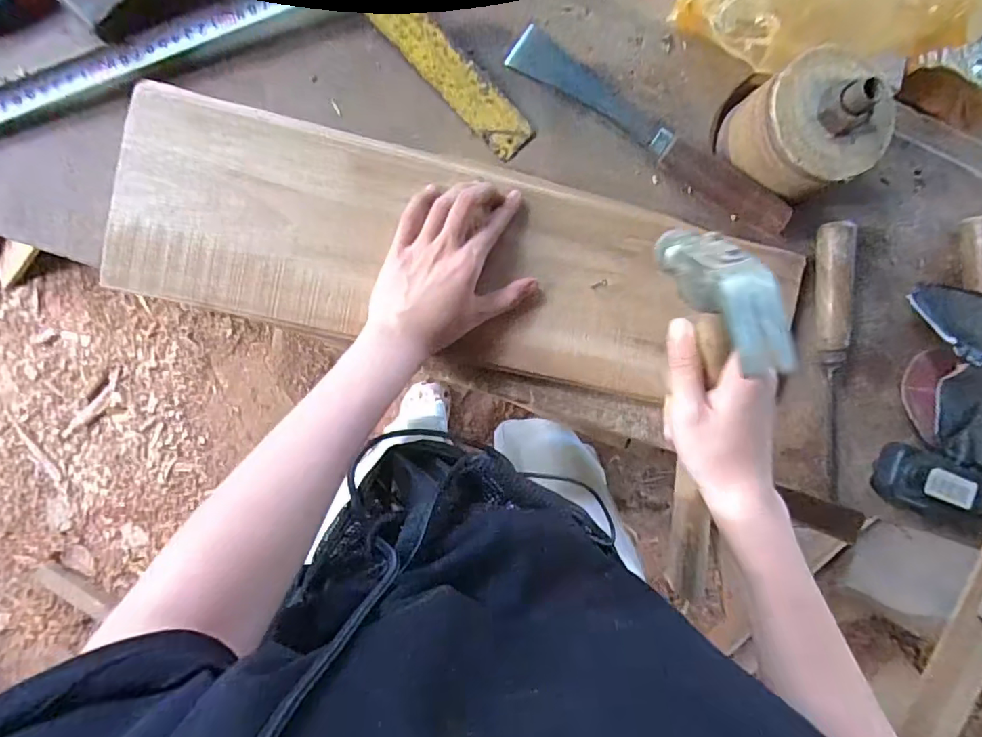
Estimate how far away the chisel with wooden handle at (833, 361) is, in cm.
47.9
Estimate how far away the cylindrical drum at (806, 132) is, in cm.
42.9
